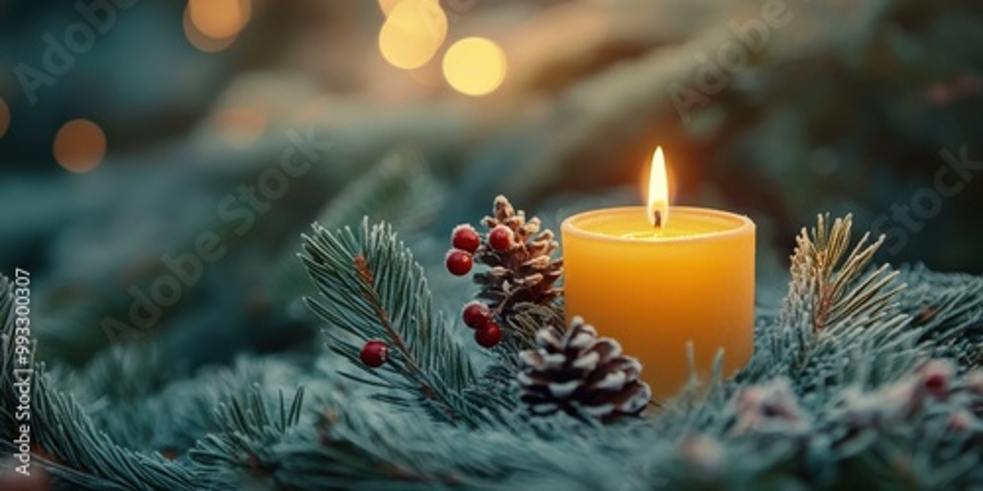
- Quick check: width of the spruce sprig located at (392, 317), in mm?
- 40 mm
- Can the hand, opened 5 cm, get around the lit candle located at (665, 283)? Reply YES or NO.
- NO
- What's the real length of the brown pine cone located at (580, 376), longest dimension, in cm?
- Roughly 5 cm at its longest.
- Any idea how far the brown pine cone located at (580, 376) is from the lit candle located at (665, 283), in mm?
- Looks like 59 mm.
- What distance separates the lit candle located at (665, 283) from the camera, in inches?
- I'd estimate 24 in.
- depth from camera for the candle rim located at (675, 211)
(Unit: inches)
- Around 27 in.
